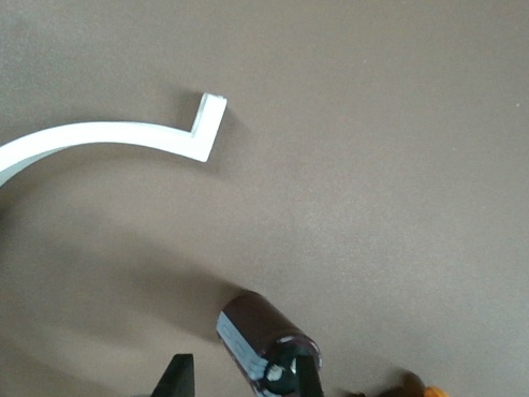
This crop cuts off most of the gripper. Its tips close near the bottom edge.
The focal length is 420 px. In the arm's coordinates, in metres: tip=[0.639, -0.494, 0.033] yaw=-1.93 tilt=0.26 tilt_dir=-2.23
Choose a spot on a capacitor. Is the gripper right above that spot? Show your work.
Capacitor: at (264, 343)
Going straight down, the gripper lands at: (228, 353)
Error right in the image: about 0.009 m
Error up in the image: about 0.022 m
Image right, in the arm's axes = (cos(yaw), sin(yaw)) = (cos(-1.93), sin(-1.93)) = (-0.352, -0.936)
Image up, in the arm's axes = (-sin(yaw), cos(yaw)) = (0.936, -0.352)
Move = error right * image right + error up * image up = 0.009 * (-0.352, -0.936) + 0.022 * (0.936, -0.352) = (0.017, -0.016) m
Target = tip + move = (0.639, -0.494) + (0.017, -0.016) = (0.656, -0.510) m
Length of the move = sqrt(0.017^2 + (-0.016)^2) = 0.023 m
Lined up (within 0.02 m)? 0.023 >= 0.02, so no
